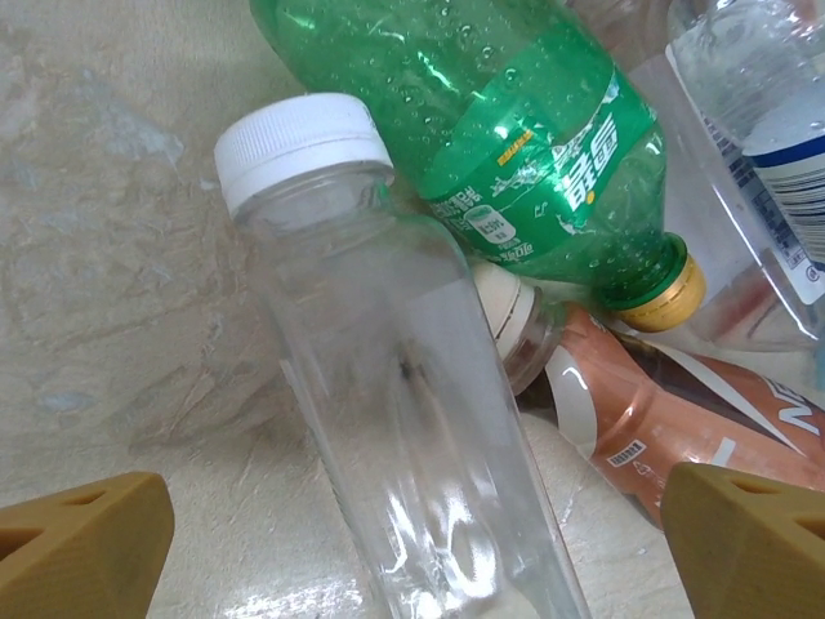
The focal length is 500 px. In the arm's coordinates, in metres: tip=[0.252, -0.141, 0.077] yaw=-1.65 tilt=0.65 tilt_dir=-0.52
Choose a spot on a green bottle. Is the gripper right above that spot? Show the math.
Green bottle: pixel (508, 116)
Spot straight below the gripper: (348, 442)
Offset right in the picture ≈ 0.025 m
Offset up in the picture ≈ 0.080 m
Picture right, in the arm's axes = (cos(yaw), sin(yaw)) = (cos(-1.65), sin(-1.65)) = (-0.079, -0.997)
Picture up, in the arm's axes = (-sin(yaw), cos(yaw)) = (0.997, -0.079)
Move = offset right × picture right + offset up × picture up = 0.025 × (-0.079, -0.997) + 0.080 × (0.997, -0.079) = (0.078, -0.031) m
New position = tip + move = (0.252, -0.141) + (0.078, -0.031) = (0.330, -0.172) m
Distance to move = √(0.078² + (-0.031)²) = 0.084 m
Lined up (within 0.02 m)? 0.084 ≥ 0.02, so no
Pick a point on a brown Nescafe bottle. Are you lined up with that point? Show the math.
Brown Nescafe bottle: pixel (640, 406)
Spot straight below the gripper: (348, 442)
Offset right in the picture ≈ 0.068 m
Offset up in the picture ≈ 0.012 m
Picture right, in the arm's axes = (cos(yaw), sin(yaw)) = (cos(-1.65), sin(-1.65)) = (-0.079, -0.997)
Picture up, in the arm's axes = (-sin(yaw), cos(yaw)) = (0.997, -0.079)
Move = offset right × picture right + offset up × picture up = 0.068 × (-0.079, -0.997) + 0.012 × (0.997, -0.079) = (0.007, -0.069) m
New position = tip + move = (0.252, -0.141) + (0.007, -0.069) = (0.259, -0.210) m
Distance to move = √(0.007² + (-0.069)²) = 0.069 m
Lined up (within 0.02 m)? 0.069 ≥ 0.02, so no
